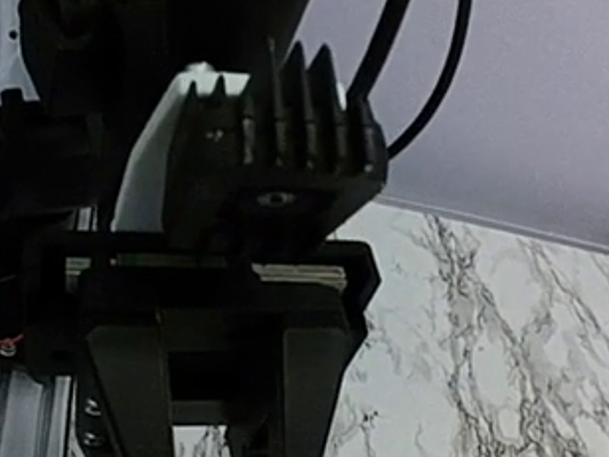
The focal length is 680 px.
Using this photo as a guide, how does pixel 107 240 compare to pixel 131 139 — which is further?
pixel 131 139

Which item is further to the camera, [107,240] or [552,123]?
[552,123]

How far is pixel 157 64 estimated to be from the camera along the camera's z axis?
211 millimetres

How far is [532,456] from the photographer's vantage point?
53.3 centimetres

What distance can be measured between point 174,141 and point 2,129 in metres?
0.278

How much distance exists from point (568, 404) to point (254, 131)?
57.8 cm

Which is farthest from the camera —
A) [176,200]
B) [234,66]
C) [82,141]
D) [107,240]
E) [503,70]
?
[503,70]

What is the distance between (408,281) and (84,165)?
0.339m

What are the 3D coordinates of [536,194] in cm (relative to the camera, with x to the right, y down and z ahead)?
(29.0, -4.1, 81.9)

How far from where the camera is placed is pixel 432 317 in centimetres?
60.3

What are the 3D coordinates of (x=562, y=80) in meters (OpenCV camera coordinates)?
(0.284, -0.160, 0.702)

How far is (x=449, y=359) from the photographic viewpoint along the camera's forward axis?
57.7cm

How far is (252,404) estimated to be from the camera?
0.191m

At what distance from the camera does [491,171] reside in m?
0.781

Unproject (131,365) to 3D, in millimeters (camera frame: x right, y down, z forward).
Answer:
(-41, 33, 156)

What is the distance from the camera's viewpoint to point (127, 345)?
0.518 feet

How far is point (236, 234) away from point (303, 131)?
39 millimetres

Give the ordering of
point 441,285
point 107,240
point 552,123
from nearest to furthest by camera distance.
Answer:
point 107,240, point 441,285, point 552,123

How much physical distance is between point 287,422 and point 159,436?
0.104 feet

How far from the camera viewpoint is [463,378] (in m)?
0.566

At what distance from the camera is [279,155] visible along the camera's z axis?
0.353 feet

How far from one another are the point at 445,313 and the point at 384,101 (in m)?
0.224

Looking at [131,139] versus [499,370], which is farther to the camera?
[499,370]
